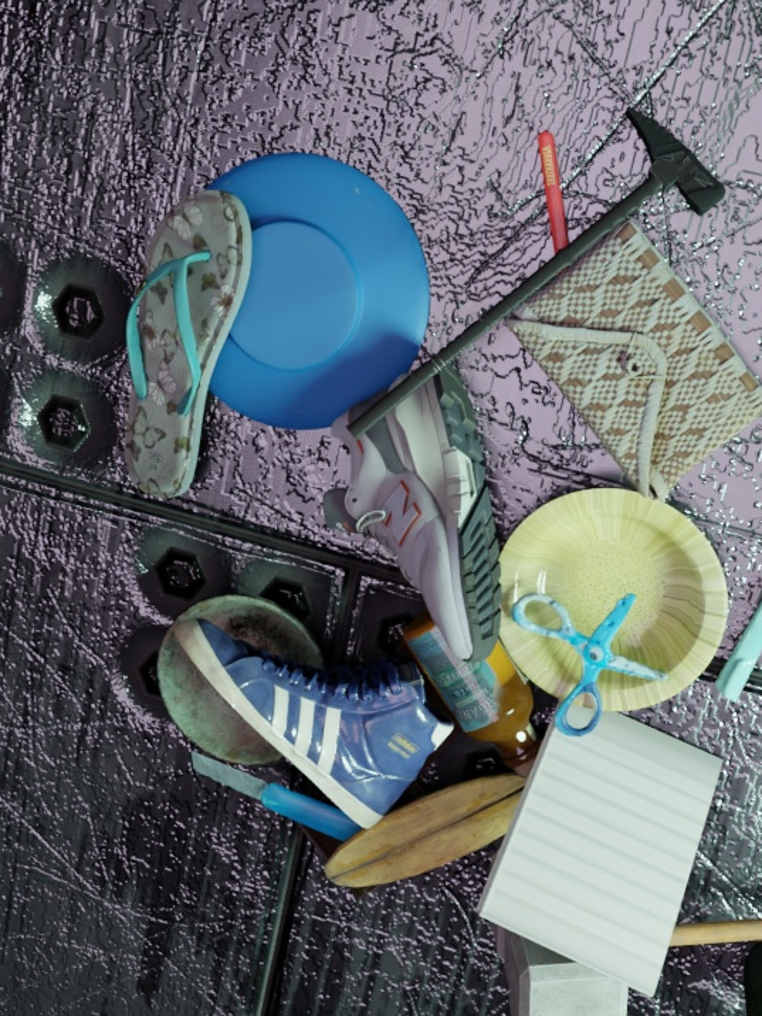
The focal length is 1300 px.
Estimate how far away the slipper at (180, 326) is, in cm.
106.3
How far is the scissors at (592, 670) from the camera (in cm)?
104.4
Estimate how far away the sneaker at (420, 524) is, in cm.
103.5
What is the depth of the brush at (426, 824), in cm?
110.5
